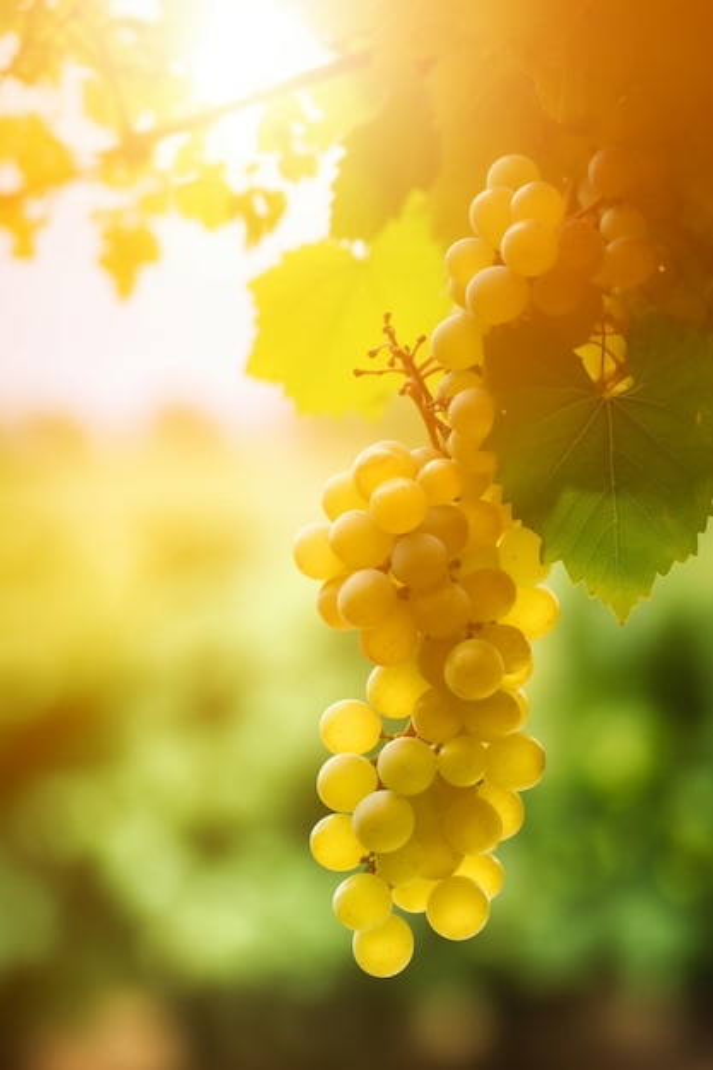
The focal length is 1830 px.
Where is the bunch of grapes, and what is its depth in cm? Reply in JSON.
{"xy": [428, 669], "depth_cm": 49.4}
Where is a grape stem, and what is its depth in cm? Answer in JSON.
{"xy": [412, 378], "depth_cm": 50.2}
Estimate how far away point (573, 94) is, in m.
0.494
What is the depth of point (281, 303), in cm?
64.8
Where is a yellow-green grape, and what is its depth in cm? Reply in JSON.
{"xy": [383, 947], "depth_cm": 50.3}
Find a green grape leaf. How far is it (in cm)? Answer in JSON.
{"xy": [344, 315], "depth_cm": 64.9}
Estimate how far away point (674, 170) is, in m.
0.500
